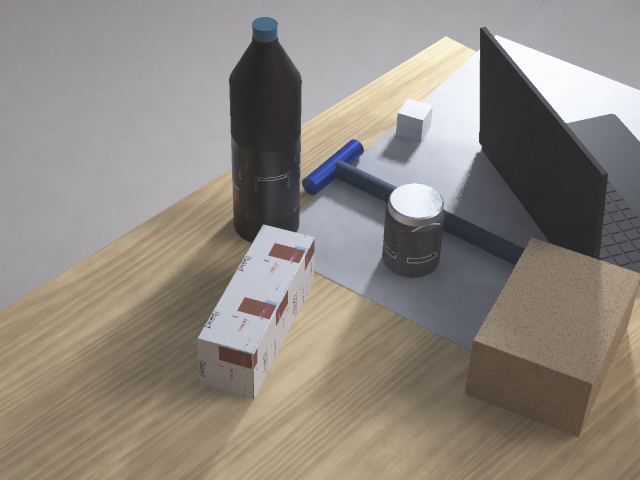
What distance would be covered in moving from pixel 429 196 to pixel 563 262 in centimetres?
18.6

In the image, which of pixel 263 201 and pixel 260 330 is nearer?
pixel 260 330

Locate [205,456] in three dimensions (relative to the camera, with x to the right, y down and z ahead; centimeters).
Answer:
(-12.7, 23.9, 137.8)

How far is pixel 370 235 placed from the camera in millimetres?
1652

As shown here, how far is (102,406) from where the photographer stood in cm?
142.7

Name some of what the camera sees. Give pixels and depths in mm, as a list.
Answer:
- cube (414, 120): 1783 mm
- bottle (265, 135): 1511 mm

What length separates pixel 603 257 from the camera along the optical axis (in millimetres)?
1611

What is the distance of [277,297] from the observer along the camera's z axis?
57.21 inches

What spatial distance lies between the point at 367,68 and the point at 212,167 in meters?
0.561

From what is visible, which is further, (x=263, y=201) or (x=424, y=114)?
(x=424, y=114)

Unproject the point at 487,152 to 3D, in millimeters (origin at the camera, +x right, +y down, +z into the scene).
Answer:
(238, -124, 1770)

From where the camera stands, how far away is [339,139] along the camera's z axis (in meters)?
1.804

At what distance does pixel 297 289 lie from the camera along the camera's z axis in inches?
59.53

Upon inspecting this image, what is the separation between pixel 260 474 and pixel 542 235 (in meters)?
0.536

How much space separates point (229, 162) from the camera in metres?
2.937

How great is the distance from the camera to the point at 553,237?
5.341ft

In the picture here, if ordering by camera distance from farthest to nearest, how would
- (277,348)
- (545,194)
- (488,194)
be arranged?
(488,194), (545,194), (277,348)

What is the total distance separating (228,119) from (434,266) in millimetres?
1552
